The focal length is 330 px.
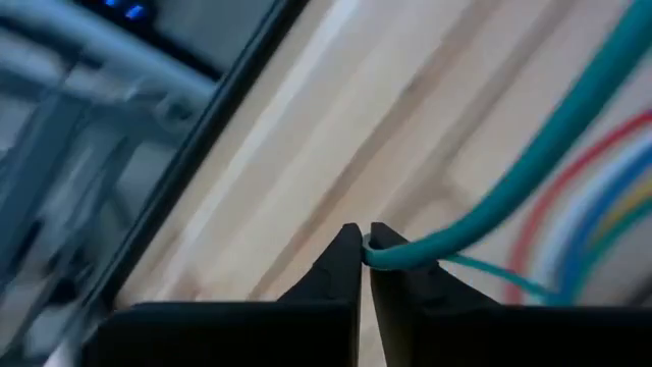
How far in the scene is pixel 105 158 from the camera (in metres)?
1.112

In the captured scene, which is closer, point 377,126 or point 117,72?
point 377,126

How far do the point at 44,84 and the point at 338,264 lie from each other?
1117 millimetres

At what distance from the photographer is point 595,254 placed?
0.159 meters

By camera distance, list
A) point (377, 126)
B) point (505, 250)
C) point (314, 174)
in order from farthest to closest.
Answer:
1. point (314, 174)
2. point (377, 126)
3. point (505, 250)

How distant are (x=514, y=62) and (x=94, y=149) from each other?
1.334m

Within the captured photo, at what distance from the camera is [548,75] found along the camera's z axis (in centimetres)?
18.6

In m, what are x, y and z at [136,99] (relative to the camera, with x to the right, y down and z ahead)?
(-0.728, -0.330, 1.233)

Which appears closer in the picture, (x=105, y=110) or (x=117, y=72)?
(x=105, y=110)

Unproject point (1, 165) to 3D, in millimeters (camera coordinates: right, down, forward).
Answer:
(-927, -60, 925)

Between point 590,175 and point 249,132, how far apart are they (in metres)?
0.257

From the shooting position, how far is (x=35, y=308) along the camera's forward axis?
4.182ft

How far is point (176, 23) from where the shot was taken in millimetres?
2107

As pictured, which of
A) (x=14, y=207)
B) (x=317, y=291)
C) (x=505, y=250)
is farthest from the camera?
(x=14, y=207)

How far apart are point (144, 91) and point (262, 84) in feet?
3.942

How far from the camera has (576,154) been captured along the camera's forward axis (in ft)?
0.566

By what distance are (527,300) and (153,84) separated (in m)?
1.441

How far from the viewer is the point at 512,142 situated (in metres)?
0.189

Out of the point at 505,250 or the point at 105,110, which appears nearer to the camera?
the point at 505,250

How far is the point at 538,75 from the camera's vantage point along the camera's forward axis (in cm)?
18.9

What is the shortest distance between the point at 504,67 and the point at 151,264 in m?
0.365

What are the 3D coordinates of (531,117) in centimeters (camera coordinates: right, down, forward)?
(11.5, -3.9, 18.7)

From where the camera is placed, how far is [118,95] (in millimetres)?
1248
